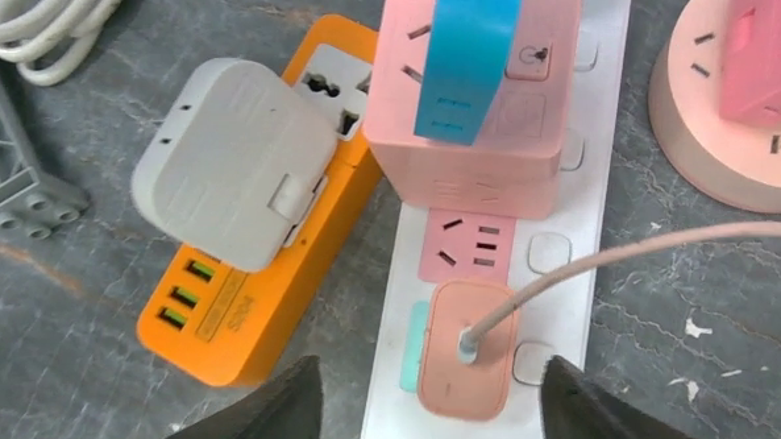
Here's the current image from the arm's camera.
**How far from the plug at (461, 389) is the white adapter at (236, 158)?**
10.9cm

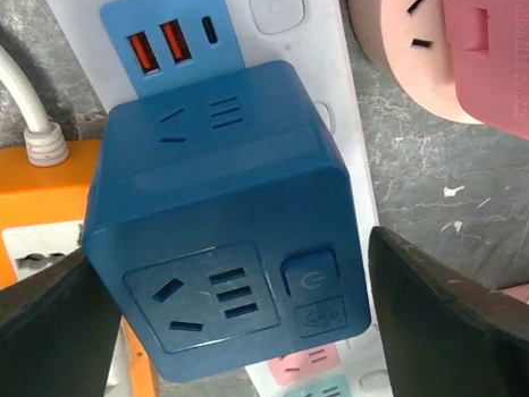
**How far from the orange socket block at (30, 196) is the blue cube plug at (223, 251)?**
8.5cm

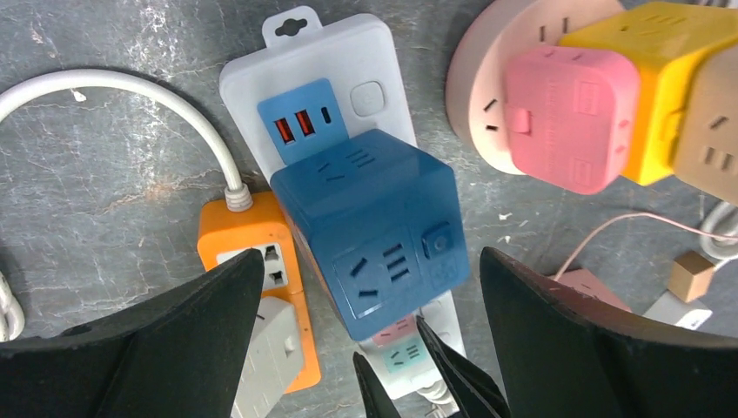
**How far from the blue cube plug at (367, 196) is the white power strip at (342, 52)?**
7.0cm

